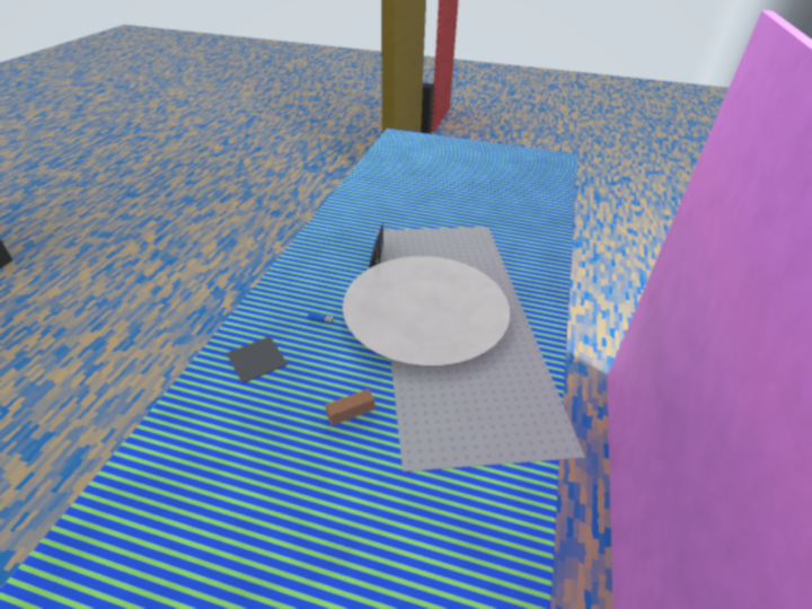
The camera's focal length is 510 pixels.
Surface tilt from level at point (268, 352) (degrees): 0
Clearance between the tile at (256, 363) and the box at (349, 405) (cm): 11
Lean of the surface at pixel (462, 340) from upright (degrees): 76
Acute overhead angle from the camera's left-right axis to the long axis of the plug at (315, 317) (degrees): 15
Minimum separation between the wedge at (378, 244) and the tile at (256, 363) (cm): 23
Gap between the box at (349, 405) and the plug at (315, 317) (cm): 16
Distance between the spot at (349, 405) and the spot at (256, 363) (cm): 17
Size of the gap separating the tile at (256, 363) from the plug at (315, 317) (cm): 7
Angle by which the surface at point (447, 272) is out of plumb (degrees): 79
